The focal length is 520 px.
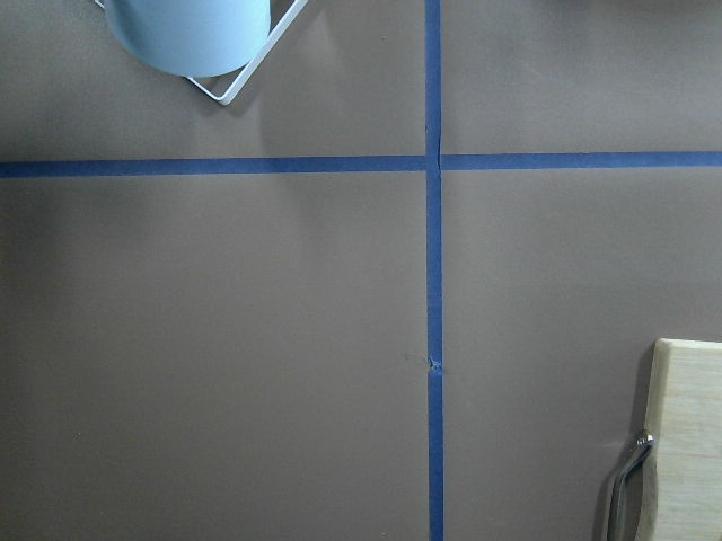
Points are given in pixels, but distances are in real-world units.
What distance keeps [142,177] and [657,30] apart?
0.34 metres

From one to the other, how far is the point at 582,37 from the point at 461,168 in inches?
4.45

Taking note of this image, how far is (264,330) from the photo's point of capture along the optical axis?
1.135ft

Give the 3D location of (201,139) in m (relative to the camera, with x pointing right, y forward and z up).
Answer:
(-0.103, 0.336, 0.086)

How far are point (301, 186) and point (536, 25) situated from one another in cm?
18.2

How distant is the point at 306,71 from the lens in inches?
13.16

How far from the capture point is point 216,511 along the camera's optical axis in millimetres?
354

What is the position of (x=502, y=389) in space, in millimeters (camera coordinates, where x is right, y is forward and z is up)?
(94, 351, -78)

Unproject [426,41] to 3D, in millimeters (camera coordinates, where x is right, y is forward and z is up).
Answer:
(42, 334, 148)

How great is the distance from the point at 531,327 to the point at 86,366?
0.30 metres

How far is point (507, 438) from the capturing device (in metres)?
0.35

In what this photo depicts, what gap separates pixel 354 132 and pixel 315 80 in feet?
0.14

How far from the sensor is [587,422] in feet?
1.16

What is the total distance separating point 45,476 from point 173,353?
0.12 metres

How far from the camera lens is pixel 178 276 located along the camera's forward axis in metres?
0.34

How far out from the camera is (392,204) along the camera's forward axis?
341 mm

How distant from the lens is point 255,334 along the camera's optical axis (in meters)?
0.35

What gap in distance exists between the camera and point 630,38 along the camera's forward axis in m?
0.34
